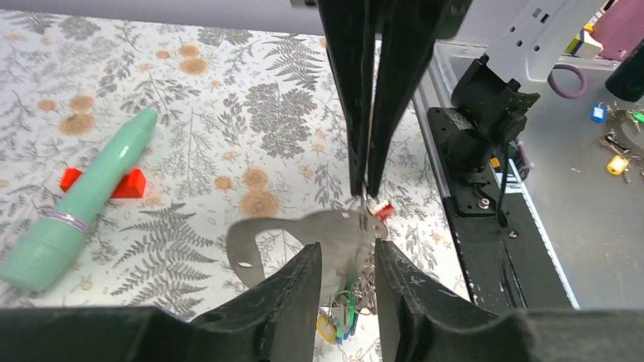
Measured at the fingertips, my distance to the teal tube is 33.0 centimeters.
